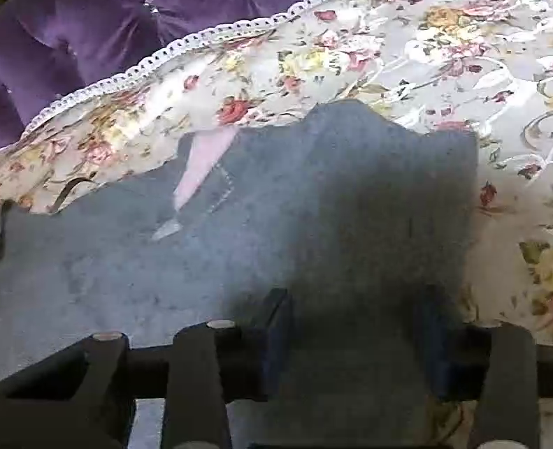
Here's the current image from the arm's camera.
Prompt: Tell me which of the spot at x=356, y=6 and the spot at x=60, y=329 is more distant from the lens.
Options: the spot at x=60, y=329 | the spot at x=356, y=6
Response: the spot at x=356, y=6

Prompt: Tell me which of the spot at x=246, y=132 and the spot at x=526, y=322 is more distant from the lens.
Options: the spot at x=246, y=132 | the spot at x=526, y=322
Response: the spot at x=246, y=132

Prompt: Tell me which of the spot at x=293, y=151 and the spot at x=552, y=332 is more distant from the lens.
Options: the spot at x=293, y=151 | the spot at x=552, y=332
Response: the spot at x=293, y=151

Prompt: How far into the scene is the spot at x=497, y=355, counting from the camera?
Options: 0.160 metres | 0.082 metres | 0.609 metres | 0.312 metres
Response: 0.082 metres

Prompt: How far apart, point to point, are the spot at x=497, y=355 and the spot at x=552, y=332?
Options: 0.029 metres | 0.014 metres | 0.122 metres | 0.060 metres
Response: 0.060 metres

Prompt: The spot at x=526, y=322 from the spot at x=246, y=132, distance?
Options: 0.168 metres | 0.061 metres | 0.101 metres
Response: 0.168 metres

